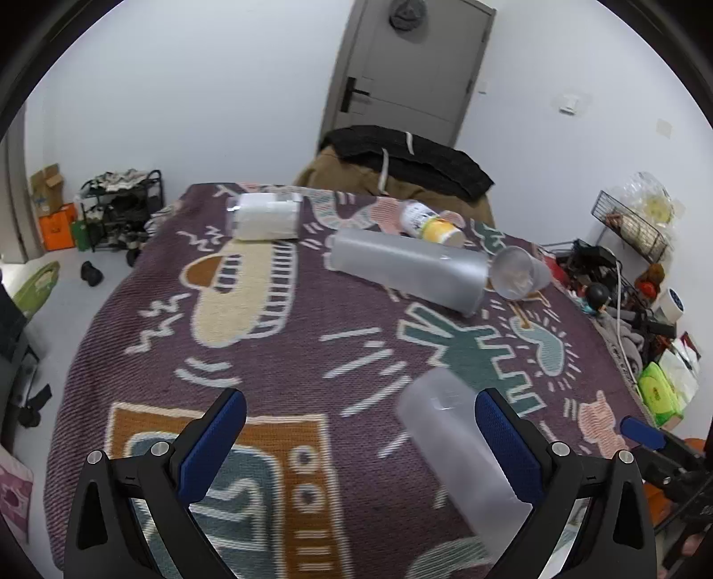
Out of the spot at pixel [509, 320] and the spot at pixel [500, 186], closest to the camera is the spot at pixel [509, 320].
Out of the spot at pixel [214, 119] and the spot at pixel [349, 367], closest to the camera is the spot at pixel [349, 367].
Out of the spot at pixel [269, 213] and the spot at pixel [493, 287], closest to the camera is the spot at pixel [269, 213].
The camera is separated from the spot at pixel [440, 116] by 142.4 cm.
